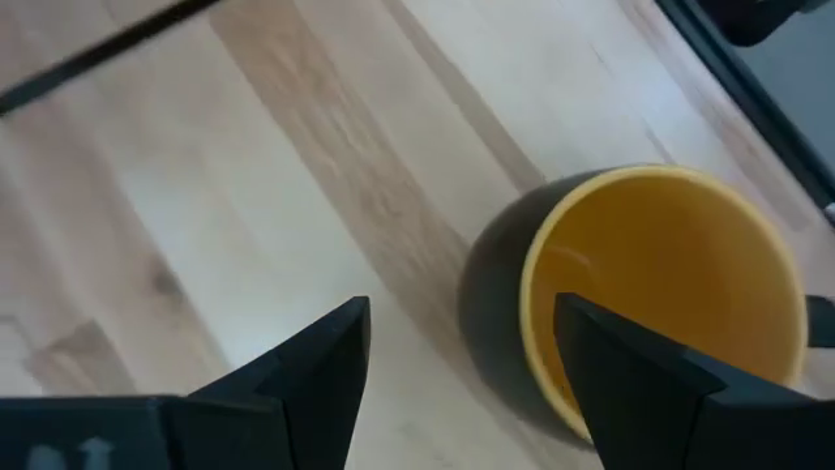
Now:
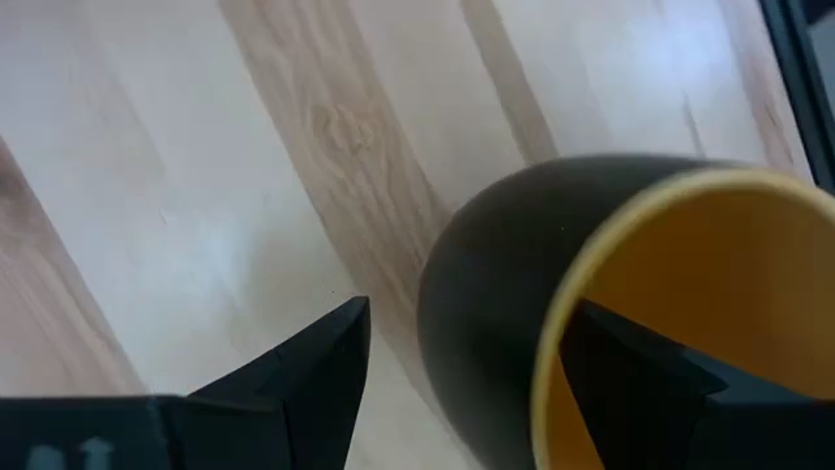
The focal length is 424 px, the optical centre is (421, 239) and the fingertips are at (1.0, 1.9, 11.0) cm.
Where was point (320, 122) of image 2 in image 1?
[366, 201]
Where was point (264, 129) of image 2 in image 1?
[327, 214]
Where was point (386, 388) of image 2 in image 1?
[446, 398]
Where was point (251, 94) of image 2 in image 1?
[315, 191]
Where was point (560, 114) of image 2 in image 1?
[541, 153]
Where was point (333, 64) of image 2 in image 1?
[368, 158]
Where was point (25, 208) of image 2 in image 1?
[178, 300]
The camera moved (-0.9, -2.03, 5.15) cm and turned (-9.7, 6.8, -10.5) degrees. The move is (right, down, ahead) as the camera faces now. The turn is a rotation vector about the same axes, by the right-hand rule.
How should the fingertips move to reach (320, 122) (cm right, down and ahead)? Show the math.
Same point in image 1: (366, 201)
Lens distortion: small, but the parallax is too slight for a reliable depth
Depth by eye ≈ 17.6 cm
Right of the camera = (x − centre x) × depth ÷ focal length = (320 − 421) × 17.6 ÷ 424 = -4.2 cm
Down from the camera = (y − centre y) × depth ÷ focal length = (122 − 239) × 17.6 ÷ 424 = -4.9 cm
From the fingertips = (right, down, depth) − fingertips = (-4.2, -4.9, 17.6) − (1.0, 1.9, 11.0) = (-5.2, -6.8, 6.6) cm
Between the fingers? no
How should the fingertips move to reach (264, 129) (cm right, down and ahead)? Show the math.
Same point in image 1: (327, 214)
Lens distortion: small
Corrected for the turn = (327, 214) rotated by (9.7, -6.8, 10.5) degrees = (283, 116)
Disparity in x = 283 − 264 = 19 px
Pixels from centre = 283 − 421 = -138 px
Depth = (focal length × move right − pixels from centre × move ahead) ÷ disparity = (424 × (-0.9) − (-138) × 5.15) ÷ 19 = (-381.6 − (-710.7)) ÷ 19 = 329.1 ÷ 19 = 17.3 cm
Right of the camera = (x − centre x) × depth ÷ focal length = (264 − 421) × 17.3 ÷ 424 = -6.4 cm
Down from the camera = (y − centre y) × depth ÷ focal length = (129 − 239) × 17.3 ÷ 424 = -4.5 cm
From the fingertips = (right, down, depth) − fingertips = (-6.4, -4.5, 17.3) − (1.0, 1.9, 11.0) = (-7.4, -6.4, 6.3) cm
Between the fingers? no
